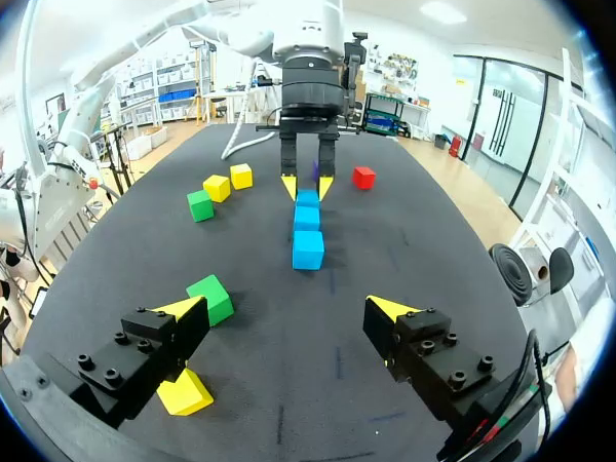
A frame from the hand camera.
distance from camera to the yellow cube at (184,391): 0.10 metres
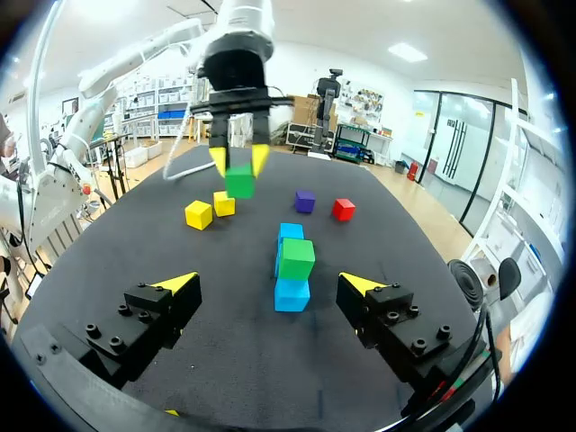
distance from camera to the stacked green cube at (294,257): 0.17 metres
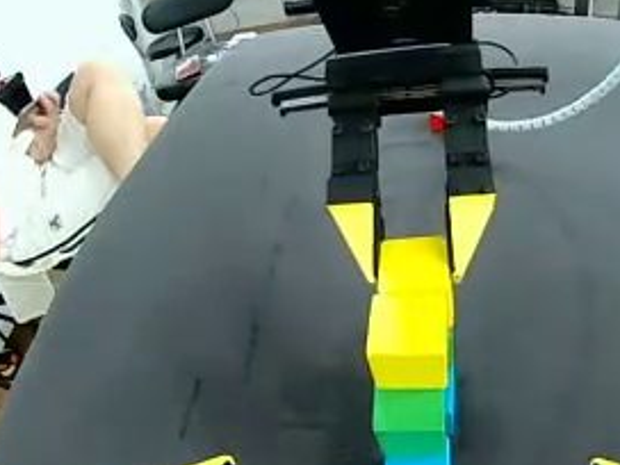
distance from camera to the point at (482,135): 0.21 metres
